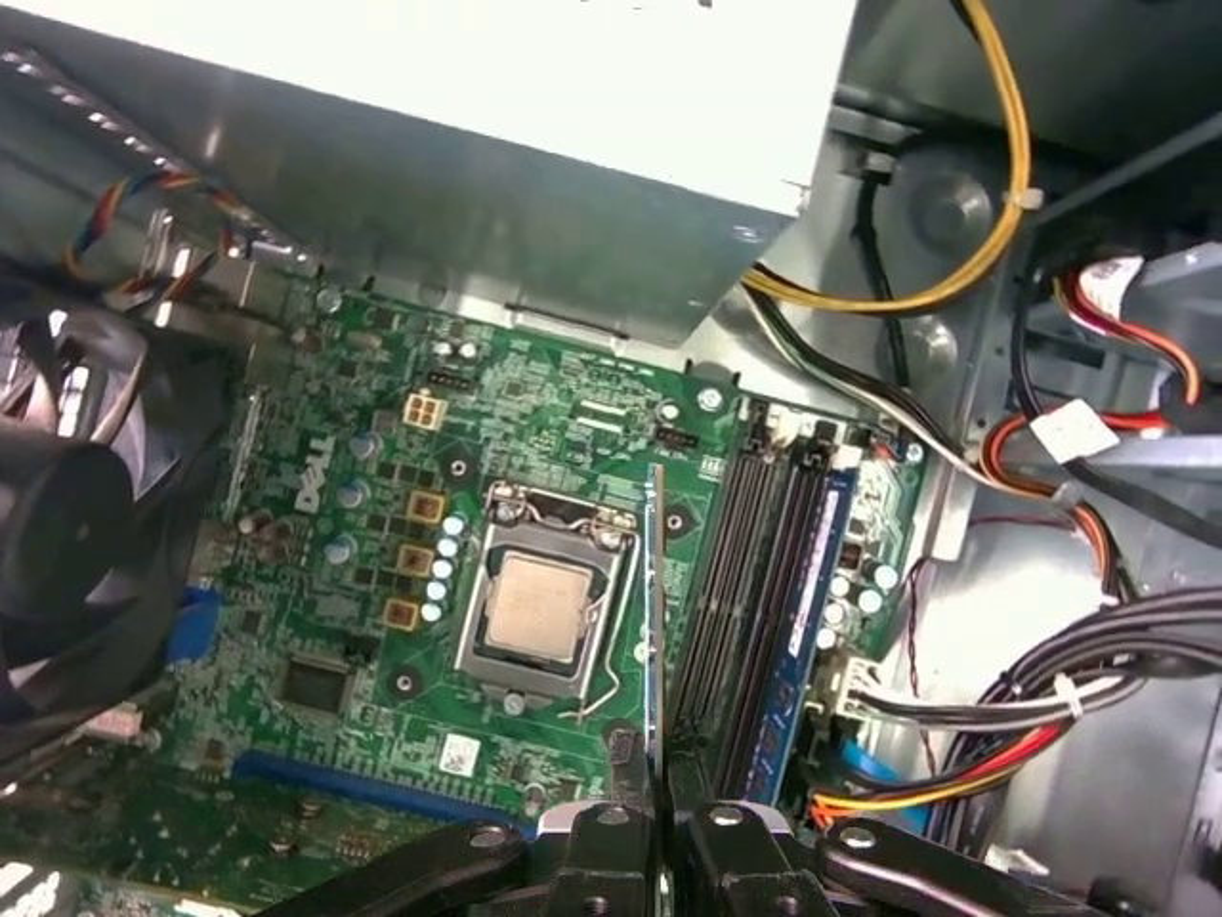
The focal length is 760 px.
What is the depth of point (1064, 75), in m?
0.22
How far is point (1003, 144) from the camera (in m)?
0.27
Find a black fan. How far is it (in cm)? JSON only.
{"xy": [117, 402], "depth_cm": 17.3}
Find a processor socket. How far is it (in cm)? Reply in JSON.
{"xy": [545, 593], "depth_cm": 25.1}
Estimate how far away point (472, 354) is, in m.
0.25
